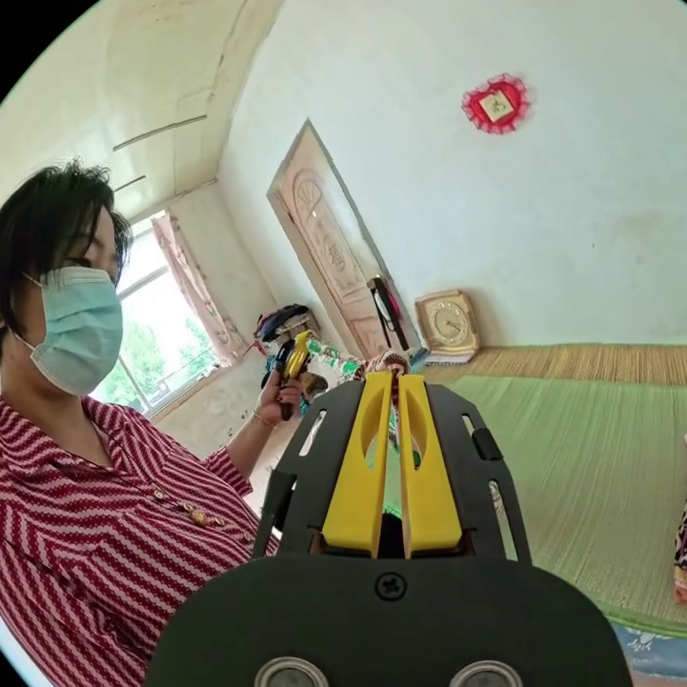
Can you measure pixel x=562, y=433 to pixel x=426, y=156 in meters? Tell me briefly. Between pixel x=562, y=433 and pixel x=426, y=156, the distance is 1.35 m.
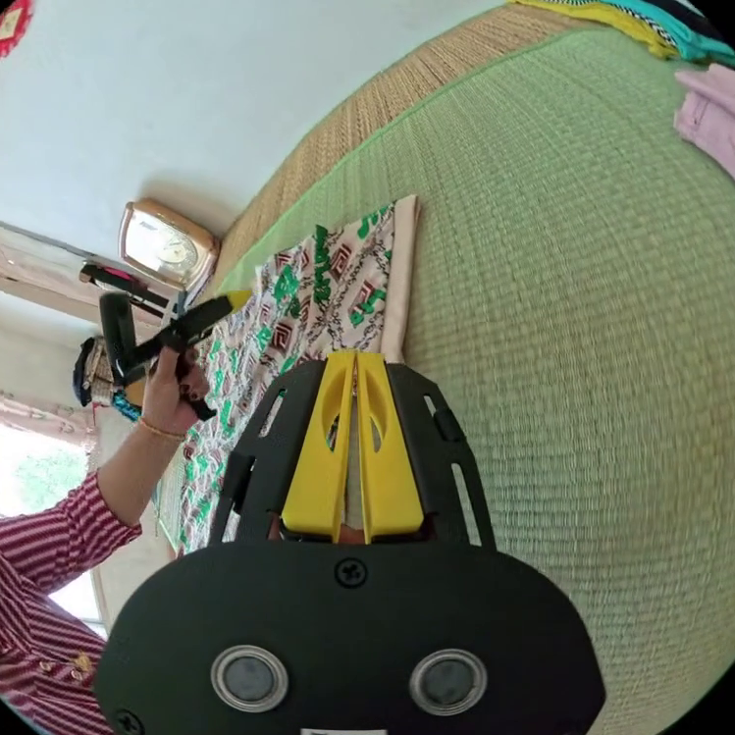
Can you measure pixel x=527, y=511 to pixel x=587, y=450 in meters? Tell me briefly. Between pixel x=527, y=511 and pixel x=587, y=450, the distance is 0.05 m.
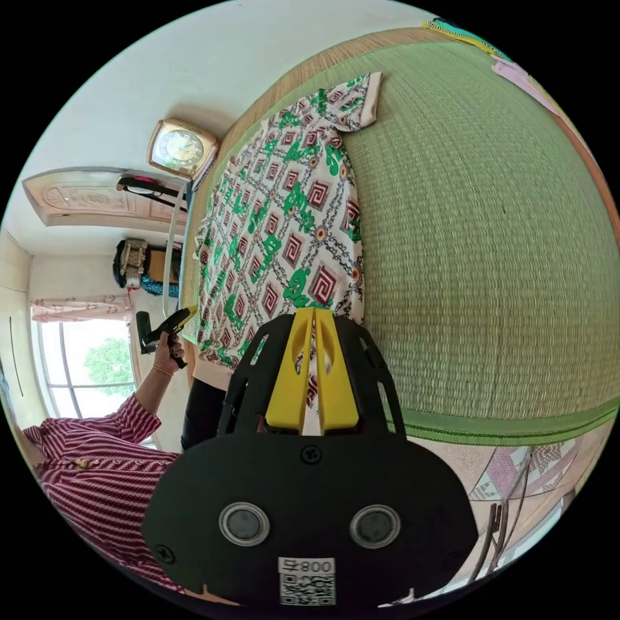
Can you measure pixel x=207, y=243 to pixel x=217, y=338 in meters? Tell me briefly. Between pixel x=207, y=243 and pixel x=217, y=338, the distance is 0.39 m.
